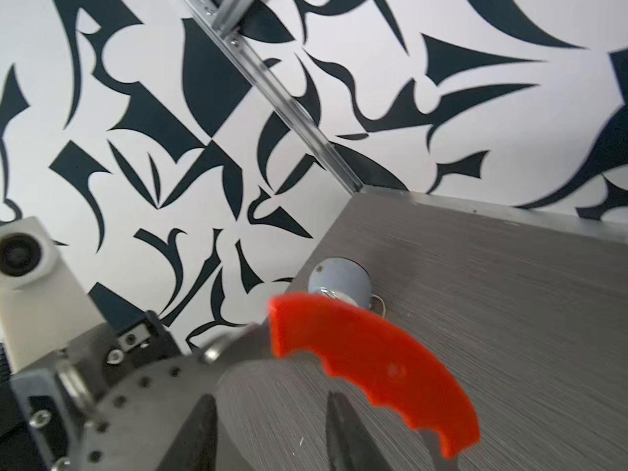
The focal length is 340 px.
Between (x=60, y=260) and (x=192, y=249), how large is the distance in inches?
19.14

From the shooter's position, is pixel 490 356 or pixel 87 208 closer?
pixel 490 356

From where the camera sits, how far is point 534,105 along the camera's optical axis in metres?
0.350

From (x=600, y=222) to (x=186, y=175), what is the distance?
1.976 feet

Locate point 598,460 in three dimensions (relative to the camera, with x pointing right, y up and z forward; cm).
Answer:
(21.1, -15.7, 29.2)

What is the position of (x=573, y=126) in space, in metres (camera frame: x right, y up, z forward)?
(0.240, 0.097, 0.344)

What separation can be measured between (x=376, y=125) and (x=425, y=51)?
0.573 ft

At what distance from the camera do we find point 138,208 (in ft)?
1.920

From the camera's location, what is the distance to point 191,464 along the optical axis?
70mm

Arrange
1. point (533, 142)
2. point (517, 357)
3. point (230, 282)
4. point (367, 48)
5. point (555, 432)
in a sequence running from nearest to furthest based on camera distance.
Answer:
point (555, 432)
point (517, 357)
point (533, 142)
point (367, 48)
point (230, 282)

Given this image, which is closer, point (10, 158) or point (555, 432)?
point (555, 432)

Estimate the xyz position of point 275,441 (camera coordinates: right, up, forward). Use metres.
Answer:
(-0.060, -0.275, 0.492)

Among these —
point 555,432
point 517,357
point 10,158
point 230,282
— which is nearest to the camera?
point 555,432

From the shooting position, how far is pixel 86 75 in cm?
50.3

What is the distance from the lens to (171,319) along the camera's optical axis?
66.0 centimetres

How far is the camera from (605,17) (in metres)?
0.259

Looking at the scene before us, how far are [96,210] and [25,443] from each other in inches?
19.55

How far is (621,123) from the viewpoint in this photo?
31.5cm

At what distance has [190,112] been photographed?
1.950 ft

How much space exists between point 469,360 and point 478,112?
10.14 inches

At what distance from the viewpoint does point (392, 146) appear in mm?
568

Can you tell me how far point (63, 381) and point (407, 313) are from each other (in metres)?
0.427

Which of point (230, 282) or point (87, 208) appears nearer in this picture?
point (87, 208)
